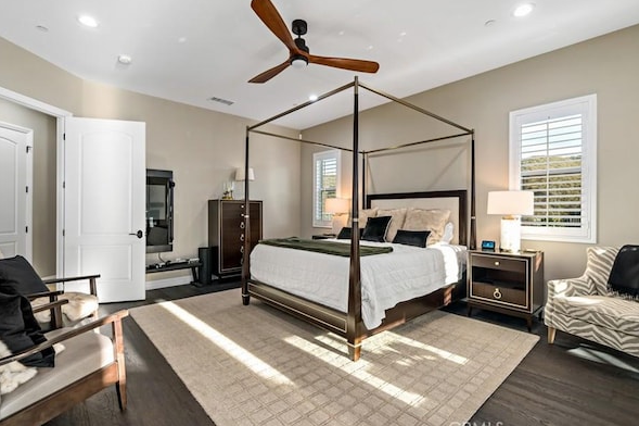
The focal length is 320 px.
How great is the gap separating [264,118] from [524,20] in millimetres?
4558

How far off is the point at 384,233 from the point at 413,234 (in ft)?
1.71

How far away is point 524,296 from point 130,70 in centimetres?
546

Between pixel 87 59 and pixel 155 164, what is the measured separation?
68.3 inches

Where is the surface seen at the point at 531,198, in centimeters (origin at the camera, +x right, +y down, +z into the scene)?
(228, -16, 338)

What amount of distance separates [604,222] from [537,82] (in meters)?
1.76

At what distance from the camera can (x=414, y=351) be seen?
9.33ft

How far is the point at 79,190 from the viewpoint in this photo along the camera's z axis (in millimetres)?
4359

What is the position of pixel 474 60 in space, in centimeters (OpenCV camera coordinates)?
(190, -186, 382)

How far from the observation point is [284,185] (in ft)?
23.0

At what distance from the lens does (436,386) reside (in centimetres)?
229

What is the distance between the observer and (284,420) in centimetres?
196

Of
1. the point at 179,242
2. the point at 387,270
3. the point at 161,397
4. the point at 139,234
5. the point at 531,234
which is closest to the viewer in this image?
the point at 161,397

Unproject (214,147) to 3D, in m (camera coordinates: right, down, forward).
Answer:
(-1.93, -1.21, 5.91)

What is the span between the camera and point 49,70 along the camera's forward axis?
4.00 m

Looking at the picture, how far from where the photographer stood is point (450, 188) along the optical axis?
4.58 metres

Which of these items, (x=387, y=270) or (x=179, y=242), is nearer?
(x=387, y=270)

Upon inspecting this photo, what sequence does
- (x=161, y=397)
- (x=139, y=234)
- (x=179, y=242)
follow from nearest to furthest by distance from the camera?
(x=161, y=397)
(x=139, y=234)
(x=179, y=242)

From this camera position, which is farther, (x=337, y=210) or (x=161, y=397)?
(x=337, y=210)

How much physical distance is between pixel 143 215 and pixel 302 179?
3.45 m

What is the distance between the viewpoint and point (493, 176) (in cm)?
411

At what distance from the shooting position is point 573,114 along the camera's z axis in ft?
11.4

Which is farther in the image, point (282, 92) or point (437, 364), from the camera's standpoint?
point (282, 92)
